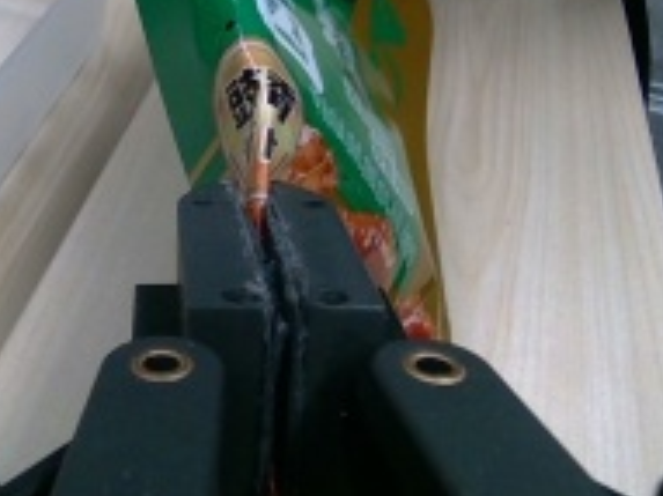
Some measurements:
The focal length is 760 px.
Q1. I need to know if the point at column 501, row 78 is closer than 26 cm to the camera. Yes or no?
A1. No.

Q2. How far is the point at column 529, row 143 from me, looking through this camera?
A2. 30.6 cm.

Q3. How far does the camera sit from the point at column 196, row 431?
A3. 5.9 cm.

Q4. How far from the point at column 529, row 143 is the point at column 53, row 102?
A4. 18.2 cm.

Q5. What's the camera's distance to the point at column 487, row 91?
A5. 32.3 cm.

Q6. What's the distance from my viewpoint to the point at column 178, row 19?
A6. 13.6 cm.

